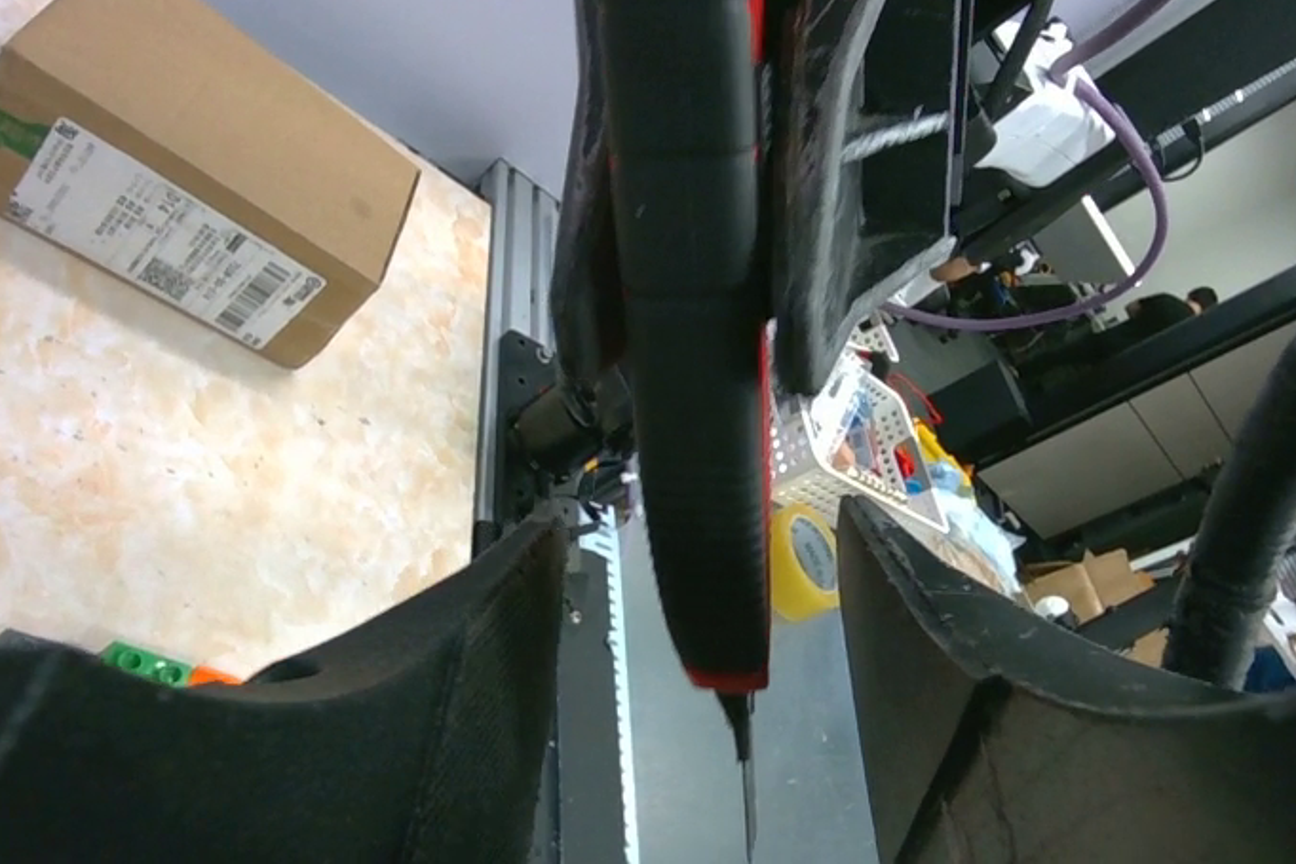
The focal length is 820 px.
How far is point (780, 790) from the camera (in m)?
0.651
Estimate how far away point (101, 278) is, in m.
0.422
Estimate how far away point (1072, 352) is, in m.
4.358
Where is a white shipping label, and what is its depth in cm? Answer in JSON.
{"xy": [92, 198], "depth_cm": 39.1}
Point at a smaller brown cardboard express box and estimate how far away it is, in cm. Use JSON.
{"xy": [158, 150], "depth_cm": 37.5}
